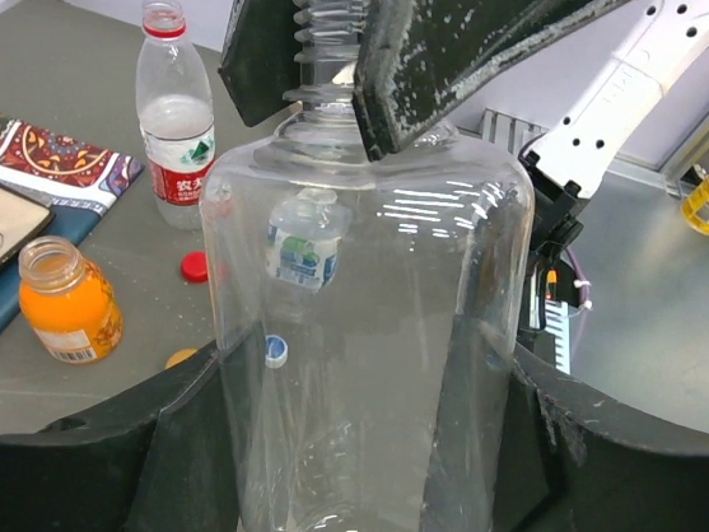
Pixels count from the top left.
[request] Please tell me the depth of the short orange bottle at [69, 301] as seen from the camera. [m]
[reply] Estimated at 0.367 m.
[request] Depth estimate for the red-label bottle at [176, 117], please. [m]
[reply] Approximately 0.421 m.
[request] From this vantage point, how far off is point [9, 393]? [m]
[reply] About 0.401 m from the camera.
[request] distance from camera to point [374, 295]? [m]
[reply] I'd say 0.083 m.
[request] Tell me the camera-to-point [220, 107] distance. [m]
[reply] Depth: 0.665 m.
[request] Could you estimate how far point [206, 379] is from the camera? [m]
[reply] Depth: 0.101 m.
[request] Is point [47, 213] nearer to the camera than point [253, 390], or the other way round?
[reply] Point [253, 390] is closer to the camera.
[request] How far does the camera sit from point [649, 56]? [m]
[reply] Somewhere near 0.395 m.
